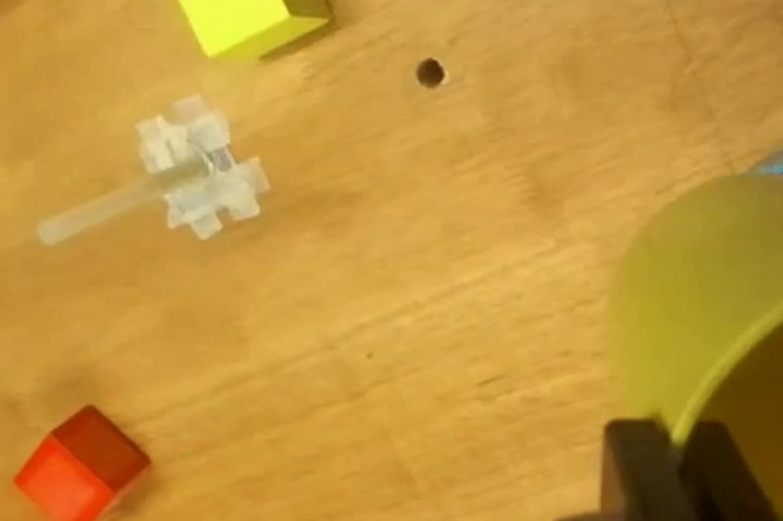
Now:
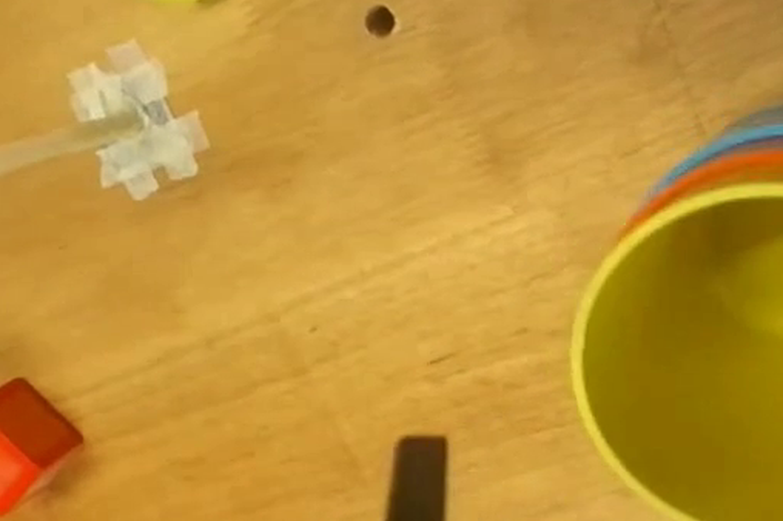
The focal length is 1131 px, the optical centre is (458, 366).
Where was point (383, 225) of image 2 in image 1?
[434, 259]
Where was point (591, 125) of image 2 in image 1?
[628, 165]
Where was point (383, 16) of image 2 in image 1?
[432, 68]
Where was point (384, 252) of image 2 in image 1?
[436, 283]
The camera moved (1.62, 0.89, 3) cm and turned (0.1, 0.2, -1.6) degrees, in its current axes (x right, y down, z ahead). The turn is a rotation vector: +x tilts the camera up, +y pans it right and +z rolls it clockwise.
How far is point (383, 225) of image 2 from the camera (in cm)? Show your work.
Same point in image 1: (434, 259)
Lens distortion: small
With the camera's turn undone = (434, 259) rotated by (-0.1, -0.2, 1.6) degrees = (433, 260)
Parallax in x = 433 - 383 = 50 px
Pixels from centre = 433 - 458 = -25 px
Depth = (focal length · move right - pixels from centre · move ahead) / parallax = (1131 · 1.62 - (-25) · 3) / 50 = (1832.22 - (-75)) / 50 = 1907.22 / 50 = 38.1 cm
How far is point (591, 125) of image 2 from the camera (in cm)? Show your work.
Same point in image 1: (628, 165)
Lens distortion: small
With the camera's turn undone = (628, 165) rotated by (-0.1, -0.2, 1.6) degrees = (629, 172)
Parallax in y = 172 - 125 = 47 px
Pixels from centre = 172 - 366 = -194 px
Depth = (focal length · move down - pixels from centre · move ahead) / parallax = (1131 · 0.89 - (-194) · 3) / 47 = (1006.59 - (-582)) / 47 = 1588.59 / 47 = 33.8 cm
